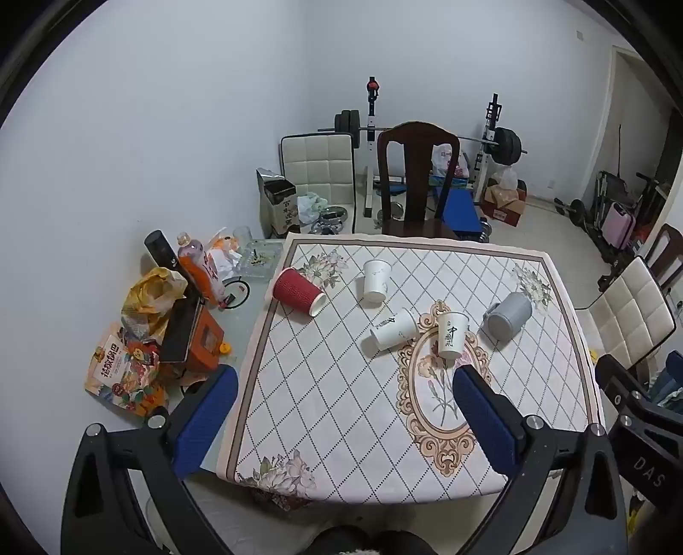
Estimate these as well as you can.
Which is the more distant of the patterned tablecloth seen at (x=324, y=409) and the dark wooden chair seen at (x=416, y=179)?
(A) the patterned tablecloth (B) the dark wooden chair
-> (B)
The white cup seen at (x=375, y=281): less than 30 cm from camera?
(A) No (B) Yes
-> (A)
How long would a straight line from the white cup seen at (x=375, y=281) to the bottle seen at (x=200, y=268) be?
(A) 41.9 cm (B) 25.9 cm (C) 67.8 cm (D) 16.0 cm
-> (A)
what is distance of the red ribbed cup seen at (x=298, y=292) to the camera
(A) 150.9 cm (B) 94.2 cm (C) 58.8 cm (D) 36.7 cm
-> (C)
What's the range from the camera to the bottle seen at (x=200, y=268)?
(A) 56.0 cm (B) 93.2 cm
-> (A)
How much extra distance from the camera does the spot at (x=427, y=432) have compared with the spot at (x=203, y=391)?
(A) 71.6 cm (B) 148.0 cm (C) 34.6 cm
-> (C)
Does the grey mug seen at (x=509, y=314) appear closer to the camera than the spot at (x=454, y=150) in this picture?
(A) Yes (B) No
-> (A)
